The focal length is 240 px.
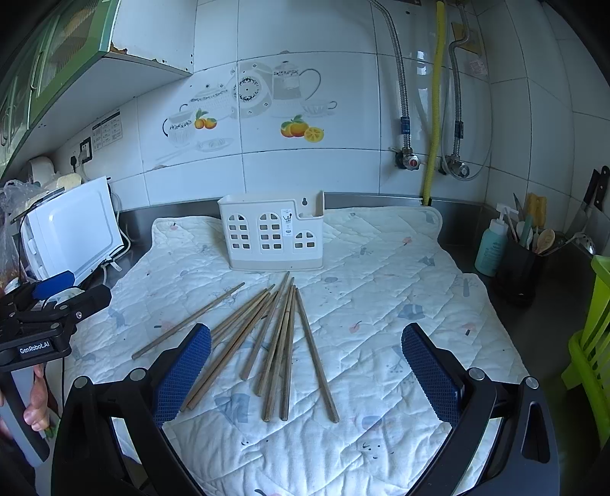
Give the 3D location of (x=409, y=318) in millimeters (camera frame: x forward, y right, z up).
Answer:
(317, 157, -87)

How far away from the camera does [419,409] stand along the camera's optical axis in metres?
0.19

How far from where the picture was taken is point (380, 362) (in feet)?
0.84

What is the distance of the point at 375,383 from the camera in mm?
232

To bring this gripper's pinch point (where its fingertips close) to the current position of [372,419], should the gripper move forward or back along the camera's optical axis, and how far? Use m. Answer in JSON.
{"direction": "forward", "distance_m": 0.062}

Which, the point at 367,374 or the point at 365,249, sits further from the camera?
the point at 365,249

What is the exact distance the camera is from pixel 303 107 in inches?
17.87

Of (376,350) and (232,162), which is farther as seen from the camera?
(232,162)

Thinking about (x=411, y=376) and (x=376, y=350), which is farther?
(x=376, y=350)

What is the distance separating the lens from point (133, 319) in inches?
12.78

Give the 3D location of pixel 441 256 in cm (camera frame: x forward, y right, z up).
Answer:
(47.4, 31.6, 0.7)

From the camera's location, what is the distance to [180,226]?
57.9 cm

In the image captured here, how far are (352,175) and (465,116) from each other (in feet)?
1.16

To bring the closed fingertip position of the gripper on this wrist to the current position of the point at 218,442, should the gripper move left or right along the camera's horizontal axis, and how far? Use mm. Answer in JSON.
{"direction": "left", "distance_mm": 87}

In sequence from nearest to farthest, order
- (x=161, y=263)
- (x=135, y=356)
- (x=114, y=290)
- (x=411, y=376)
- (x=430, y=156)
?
(x=411, y=376)
(x=135, y=356)
(x=114, y=290)
(x=430, y=156)
(x=161, y=263)

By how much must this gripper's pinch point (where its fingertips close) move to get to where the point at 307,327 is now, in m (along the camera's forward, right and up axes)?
(0.186, 0.004, -0.056)

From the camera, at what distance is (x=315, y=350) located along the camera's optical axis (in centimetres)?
27.9

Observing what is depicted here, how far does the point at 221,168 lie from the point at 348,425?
1.921ft

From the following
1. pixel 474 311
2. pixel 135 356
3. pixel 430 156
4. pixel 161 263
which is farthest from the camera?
pixel 161 263

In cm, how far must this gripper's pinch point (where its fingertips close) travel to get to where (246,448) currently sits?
16.2

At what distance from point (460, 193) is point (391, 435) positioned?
0.58 metres

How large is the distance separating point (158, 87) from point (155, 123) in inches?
4.29

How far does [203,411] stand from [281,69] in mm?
643

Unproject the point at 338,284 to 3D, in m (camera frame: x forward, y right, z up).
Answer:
(0.410, 0.061, -0.043)

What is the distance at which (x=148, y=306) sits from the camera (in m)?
0.36

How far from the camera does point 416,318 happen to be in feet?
1.03

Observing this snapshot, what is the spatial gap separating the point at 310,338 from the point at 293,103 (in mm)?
486
